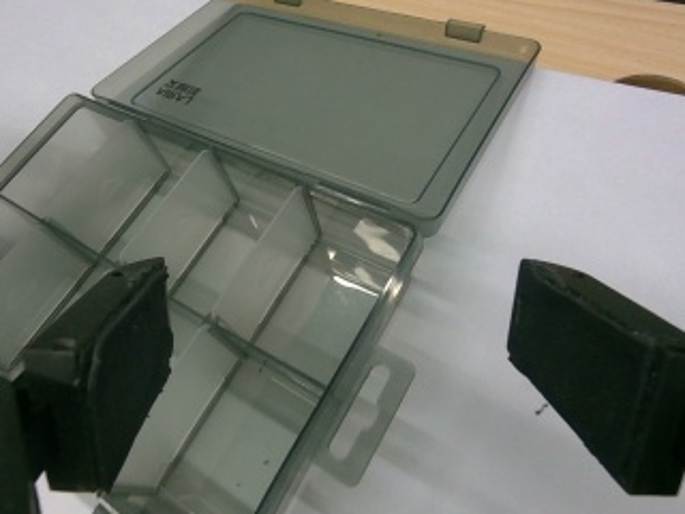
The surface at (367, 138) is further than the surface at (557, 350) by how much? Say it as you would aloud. six inches
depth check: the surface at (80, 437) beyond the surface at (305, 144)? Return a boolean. false
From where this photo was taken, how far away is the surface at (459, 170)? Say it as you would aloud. eight inches
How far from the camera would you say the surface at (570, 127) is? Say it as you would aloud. nine inches
